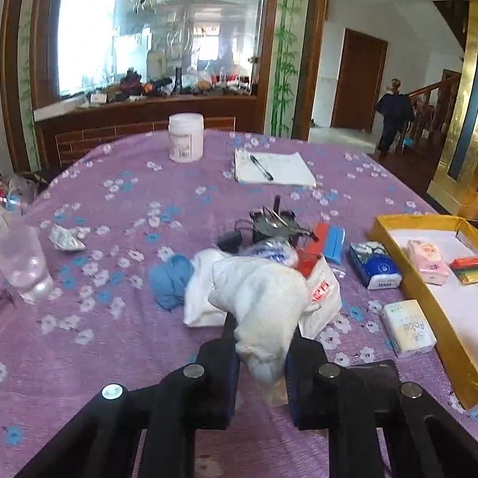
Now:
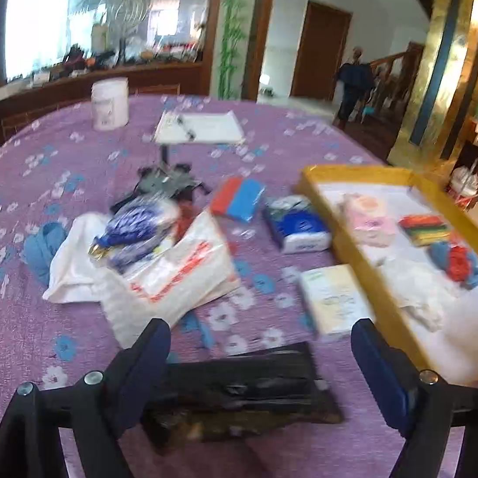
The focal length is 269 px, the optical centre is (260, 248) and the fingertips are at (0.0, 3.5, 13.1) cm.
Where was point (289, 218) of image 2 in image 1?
[372, 261]
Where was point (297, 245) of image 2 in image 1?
[378, 284]
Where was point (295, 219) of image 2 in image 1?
[377, 262]
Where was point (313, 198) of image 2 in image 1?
[387, 244]
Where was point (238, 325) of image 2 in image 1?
[342, 345]
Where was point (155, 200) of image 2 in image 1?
[281, 245]
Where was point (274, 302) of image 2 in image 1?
[365, 328]
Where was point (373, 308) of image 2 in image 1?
[434, 332]
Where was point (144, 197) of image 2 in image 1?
[268, 242]
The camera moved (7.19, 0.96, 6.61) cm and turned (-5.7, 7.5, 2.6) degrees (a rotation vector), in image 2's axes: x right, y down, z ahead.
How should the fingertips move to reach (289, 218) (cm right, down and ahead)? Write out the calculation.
Same point in image 1: (372, 261)
Lens distortion: too large to triangulate
Estimated depth ≈ 28.4 cm
Right of the camera = (x - centre x) * depth / focal length = (289 - 260) * 28.4 / 269 = 3.1 cm
Down from the camera = (y - centre y) * depth / focal length = (218 - 248) * 28.4 / 269 = -3.2 cm
From the fingertips = (right, down, depth) - fingertips = (3.1, -3.2, 28.4) - (0.0, 3.5, 13.1) = (3.1, -6.7, 15.3) cm
Would the fingertips close on that exact spot? no
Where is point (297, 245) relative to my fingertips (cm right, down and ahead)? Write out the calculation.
Same point in image 1: (378, 284)
Lens distortion: too large to triangulate
Estimated depth ≈ 27.2 cm
Right of the camera = (x - centre x) * depth / focal length = (297 - 260) * 27.2 / 269 = 3.7 cm
Down from the camera = (y - centre y) * depth / focal length = (245 - 248) * 27.2 / 269 = -0.3 cm
From the fingertips = (right, down, depth) - fingertips = (3.7, -0.3, 27.2) - (0.0, 3.5, 13.1) = (3.7, -3.8, 14.1) cm
Would the fingertips close on that exact spot? no
